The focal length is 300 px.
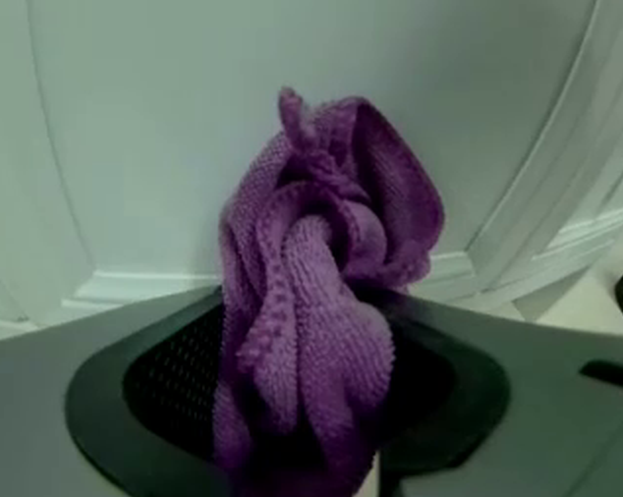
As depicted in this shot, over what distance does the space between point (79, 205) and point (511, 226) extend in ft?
0.686

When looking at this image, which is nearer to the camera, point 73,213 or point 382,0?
point 382,0

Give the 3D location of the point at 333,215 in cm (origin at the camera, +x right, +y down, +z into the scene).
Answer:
(0.7, -1.0, 9.2)

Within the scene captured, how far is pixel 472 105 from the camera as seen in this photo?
0.314 ft

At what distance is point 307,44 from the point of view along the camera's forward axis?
0.213 feet

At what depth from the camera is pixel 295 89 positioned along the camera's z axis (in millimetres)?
74

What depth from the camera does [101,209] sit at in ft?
0.287

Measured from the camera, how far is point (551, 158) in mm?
128

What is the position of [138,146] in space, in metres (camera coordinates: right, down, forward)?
(-0.051, -0.027, 0.074)

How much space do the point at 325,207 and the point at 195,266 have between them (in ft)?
0.206

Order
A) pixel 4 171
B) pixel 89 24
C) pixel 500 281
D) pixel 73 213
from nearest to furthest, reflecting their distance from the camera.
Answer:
pixel 89 24 < pixel 4 171 < pixel 73 213 < pixel 500 281

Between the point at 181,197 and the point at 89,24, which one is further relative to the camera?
the point at 181,197

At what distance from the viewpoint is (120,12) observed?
0.045 meters

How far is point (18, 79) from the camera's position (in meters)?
0.047

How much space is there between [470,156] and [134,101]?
5.01 inches

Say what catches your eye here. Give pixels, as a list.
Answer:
- purple cloth [317,281]

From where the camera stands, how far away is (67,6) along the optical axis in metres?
0.039

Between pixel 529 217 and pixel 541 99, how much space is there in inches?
3.09
